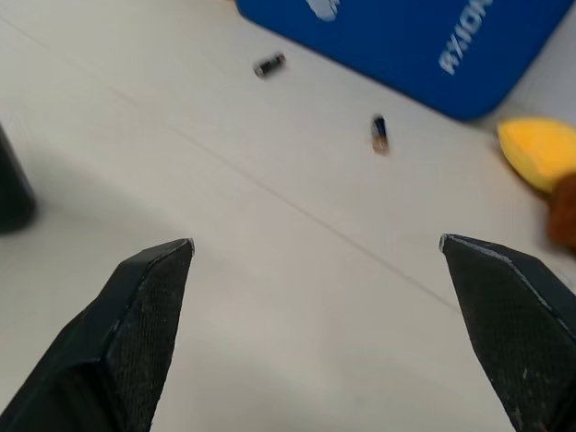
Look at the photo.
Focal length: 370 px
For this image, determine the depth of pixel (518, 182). Approx. 36.6 cm.
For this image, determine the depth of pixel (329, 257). Approx. 24.6 cm.
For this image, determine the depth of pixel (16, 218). Approx. 20.8 cm.
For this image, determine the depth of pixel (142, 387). Approx. 6.8 cm.
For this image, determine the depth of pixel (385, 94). Approx. 41.8 cm.
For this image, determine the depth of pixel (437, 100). Approx. 41.1 cm.
